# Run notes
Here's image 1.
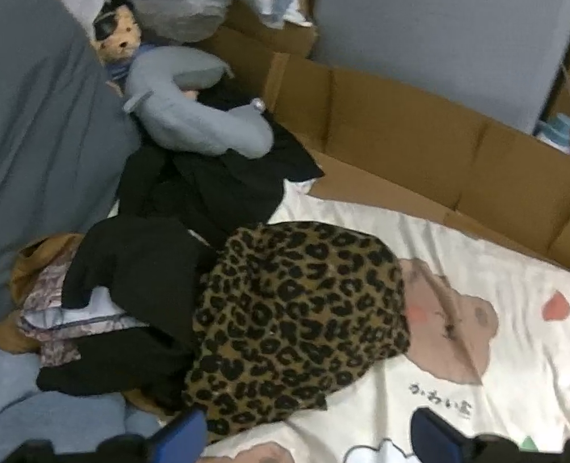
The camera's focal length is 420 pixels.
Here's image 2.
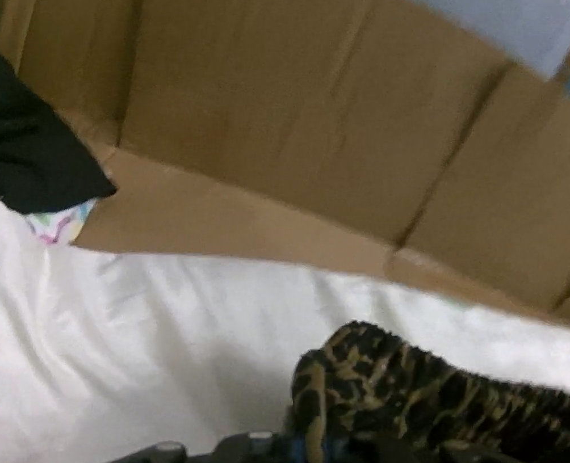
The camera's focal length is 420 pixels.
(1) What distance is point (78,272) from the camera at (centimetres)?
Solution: ~23.1 cm
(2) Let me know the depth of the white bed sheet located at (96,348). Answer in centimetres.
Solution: ~20.1 cm
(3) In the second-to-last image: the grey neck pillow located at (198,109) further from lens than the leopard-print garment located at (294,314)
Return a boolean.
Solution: true
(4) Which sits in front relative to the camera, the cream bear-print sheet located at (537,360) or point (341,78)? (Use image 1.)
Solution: the cream bear-print sheet located at (537,360)
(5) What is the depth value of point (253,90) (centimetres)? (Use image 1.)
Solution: ~66.4 cm
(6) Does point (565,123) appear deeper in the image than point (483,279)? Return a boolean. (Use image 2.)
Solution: false
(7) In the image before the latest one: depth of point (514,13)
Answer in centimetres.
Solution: ~44.8 cm
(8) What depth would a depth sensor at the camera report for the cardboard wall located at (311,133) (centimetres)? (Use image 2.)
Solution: ~36.3 cm
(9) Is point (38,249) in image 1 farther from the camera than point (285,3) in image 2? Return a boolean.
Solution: true
